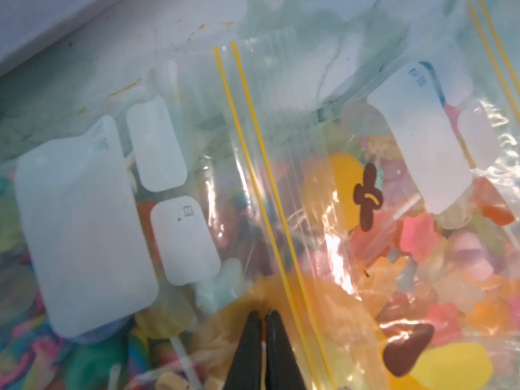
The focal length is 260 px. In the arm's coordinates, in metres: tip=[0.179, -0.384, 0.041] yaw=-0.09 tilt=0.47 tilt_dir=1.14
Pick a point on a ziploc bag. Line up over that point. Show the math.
Ziploc bag: pixel (55, 266)
Spot straight below the gripper: (248, 290)
Offset right in the picture: about -0.064 m
Offset up in the picture: about 0.026 m
Picture right, in the arm's axes = (cos(yaw), sin(yaw)) = (cos(-0.09), sin(-0.09)) = (0.996, -0.090)
Picture up, in the arm's axes = (-sin(yaw), cos(yaw)) = (0.090, 0.996)
Move = offset right * picture right + offset up * picture up = -0.064 * (0.996, -0.090) + 0.026 * (0.090, 0.996) = (-0.061, 0.032) m
New position = tip + move = (0.179, -0.384) + (-0.061, 0.032) = (0.118, -0.352) m
Length of the move = sqrt((-0.061)^2 + 0.032^2) = 0.069 m
Lined up to begin with (within 0.02 m)? 0.069 >= 0.02, so no
